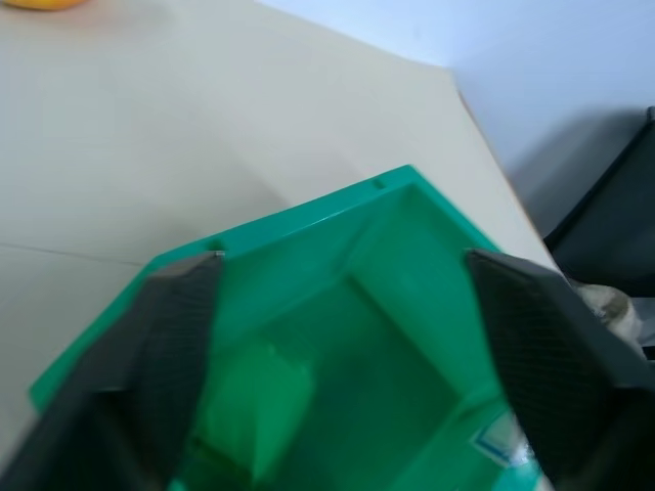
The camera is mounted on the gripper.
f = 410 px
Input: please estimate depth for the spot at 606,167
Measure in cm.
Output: ~88.7 centimetres
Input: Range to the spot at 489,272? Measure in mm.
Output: ~89 millimetres
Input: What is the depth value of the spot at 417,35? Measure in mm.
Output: ~610 millimetres
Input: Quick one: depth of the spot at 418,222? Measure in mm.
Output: ~227 millimetres
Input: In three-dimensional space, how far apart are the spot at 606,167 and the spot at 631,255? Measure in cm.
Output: ~20.2 centimetres
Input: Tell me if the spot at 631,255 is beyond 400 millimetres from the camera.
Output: yes
